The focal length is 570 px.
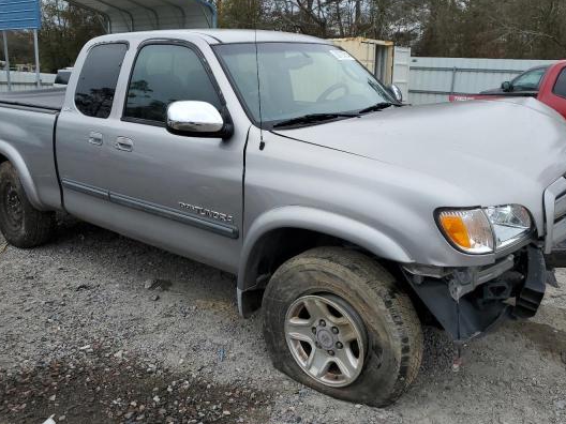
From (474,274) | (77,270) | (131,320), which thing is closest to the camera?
(474,274)

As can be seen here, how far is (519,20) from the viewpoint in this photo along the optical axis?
79.2 ft

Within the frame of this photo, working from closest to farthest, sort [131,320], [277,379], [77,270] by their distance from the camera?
[277,379] → [131,320] → [77,270]

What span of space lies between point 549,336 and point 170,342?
2388 mm

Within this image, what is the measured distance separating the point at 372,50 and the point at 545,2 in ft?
36.7

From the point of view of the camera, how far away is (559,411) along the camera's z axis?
2.91 m

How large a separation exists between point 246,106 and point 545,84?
5.64 m

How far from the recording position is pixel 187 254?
141 inches

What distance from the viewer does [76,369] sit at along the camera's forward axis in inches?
128

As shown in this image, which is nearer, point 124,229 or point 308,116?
point 308,116

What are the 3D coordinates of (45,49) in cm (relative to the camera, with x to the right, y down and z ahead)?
(-1367, -935, 3239)

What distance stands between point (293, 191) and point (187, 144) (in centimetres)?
84

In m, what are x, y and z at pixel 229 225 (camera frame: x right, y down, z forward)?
(-0.30, 0.08, 3.19)

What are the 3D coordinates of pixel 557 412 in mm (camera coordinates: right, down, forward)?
(1376, 1007, 2901)

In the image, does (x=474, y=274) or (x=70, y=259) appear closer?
(x=474, y=274)

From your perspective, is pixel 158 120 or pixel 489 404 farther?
pixel 158 120

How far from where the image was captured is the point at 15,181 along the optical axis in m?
4.87

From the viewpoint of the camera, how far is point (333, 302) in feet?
9.18

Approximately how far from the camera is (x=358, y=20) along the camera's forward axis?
1206 inches

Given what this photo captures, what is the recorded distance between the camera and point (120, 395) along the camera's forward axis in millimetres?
3011

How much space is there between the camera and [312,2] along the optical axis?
30692 millimetres

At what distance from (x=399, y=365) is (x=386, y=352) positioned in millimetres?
80

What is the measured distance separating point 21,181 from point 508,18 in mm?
24456
